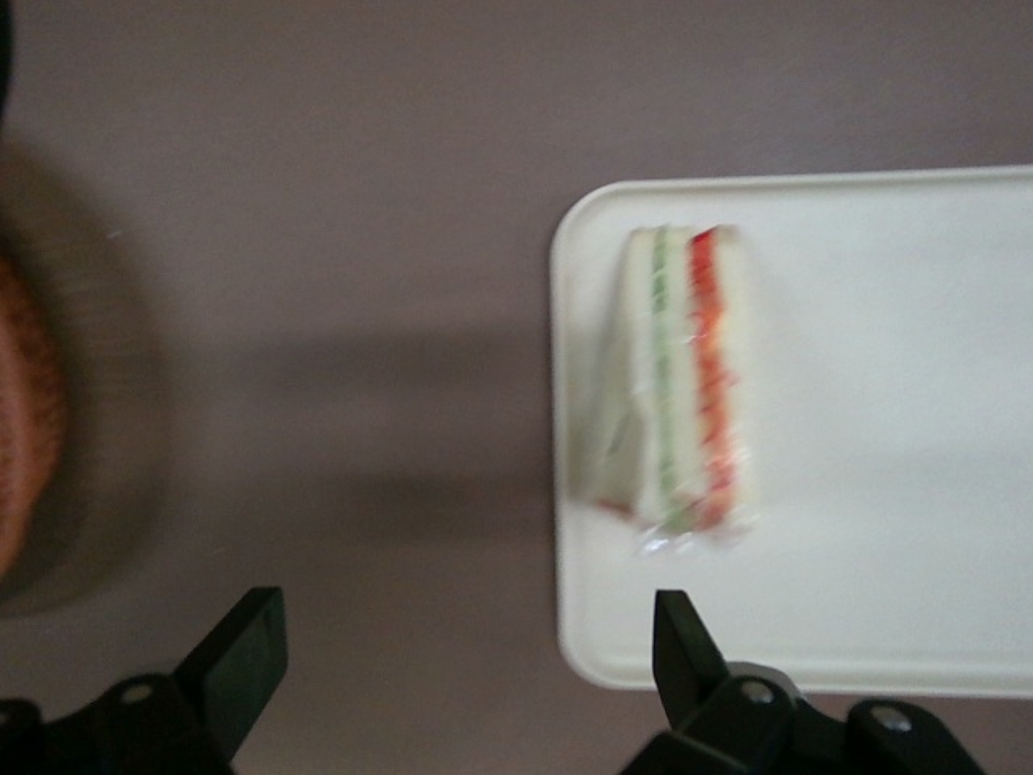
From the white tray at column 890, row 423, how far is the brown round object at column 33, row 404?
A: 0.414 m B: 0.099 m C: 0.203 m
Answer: A
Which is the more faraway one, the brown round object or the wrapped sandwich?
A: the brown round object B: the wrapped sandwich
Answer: A
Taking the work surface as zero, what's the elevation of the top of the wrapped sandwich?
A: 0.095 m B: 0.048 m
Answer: A
